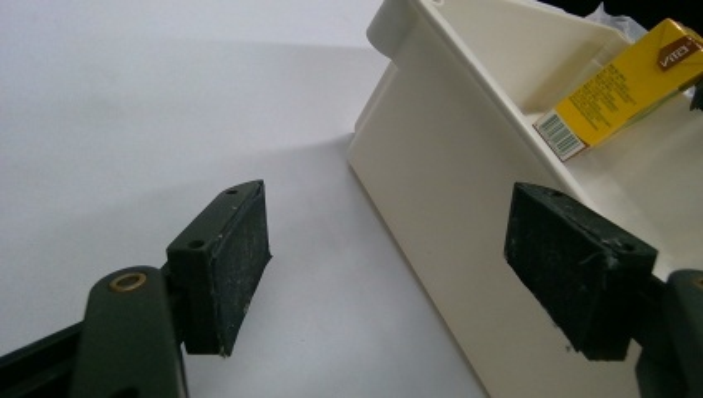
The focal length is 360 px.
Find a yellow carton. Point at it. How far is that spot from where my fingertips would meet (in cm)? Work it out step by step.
Where the fingertips would meet: at (382, 223), depth ≈ 11.4 cm
Yellow carton: at (655, 70), depth ≈ 24.4 cm
Ahead = object depth - fingertip depth = 24.4 - 11.4 = 13.0 cm
Right of the fingertips ≈ 19.8 cm
Down from the fingertips ≈ -9.6 cm
Straight-line distance = √(ahead² + right² + down²) = √(13.0² + 19.8² + (-9.6)²) = 25.6 cm
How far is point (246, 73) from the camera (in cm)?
18.5
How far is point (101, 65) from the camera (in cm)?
15.1
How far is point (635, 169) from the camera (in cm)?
31.1
